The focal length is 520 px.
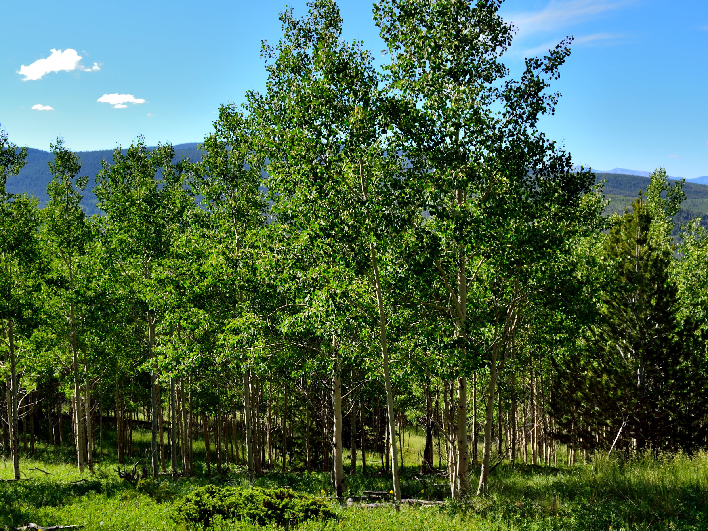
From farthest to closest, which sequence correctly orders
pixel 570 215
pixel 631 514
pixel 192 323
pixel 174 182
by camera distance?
pixel 174 182
pixel 192 323
pixel 570 215
pixel 631 514

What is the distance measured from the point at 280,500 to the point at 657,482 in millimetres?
9226

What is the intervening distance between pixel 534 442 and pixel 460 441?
24.8m

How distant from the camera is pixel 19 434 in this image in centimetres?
4056

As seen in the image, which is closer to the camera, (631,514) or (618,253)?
(631,514)

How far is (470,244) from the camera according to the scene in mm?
12968

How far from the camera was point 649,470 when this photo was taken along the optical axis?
13.6 metres

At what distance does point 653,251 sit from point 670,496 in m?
14.4

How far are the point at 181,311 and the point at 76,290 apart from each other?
698 cm

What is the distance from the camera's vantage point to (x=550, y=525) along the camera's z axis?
10159mm

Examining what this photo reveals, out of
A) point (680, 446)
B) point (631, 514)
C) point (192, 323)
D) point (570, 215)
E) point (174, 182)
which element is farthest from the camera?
point (174, 182)

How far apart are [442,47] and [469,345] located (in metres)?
7.61

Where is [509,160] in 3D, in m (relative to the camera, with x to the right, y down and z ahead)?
(3.96, -2.69, 13.56)

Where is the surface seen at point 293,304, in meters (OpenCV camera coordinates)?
(-1.71, 1.12, 14.65)

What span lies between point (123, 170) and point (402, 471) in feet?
81.9

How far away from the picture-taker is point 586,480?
14.4 meters

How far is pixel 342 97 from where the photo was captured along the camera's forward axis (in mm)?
13772

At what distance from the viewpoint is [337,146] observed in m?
13.9

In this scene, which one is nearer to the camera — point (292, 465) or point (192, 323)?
point (192, 323)

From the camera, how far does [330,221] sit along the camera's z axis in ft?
43.0

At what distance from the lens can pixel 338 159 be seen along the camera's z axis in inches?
534

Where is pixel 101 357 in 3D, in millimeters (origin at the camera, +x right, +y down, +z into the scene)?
(-12414, 4557, 25114)

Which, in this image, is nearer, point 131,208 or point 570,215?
point 570,215
